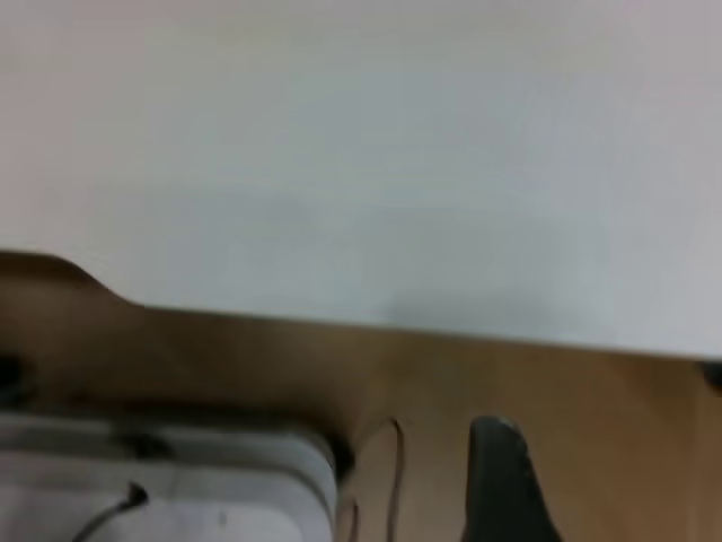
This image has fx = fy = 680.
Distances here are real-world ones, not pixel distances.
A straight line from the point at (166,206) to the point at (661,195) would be 29.9 centimeters long.
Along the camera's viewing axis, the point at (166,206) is 41.4 centimeters out.
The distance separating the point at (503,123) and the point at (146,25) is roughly 22.1 centimeters.
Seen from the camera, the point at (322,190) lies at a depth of 41.5 centimeters.
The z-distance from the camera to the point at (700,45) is 41.8 centimeters.
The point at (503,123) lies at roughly 41.7 centimeters from the camera.
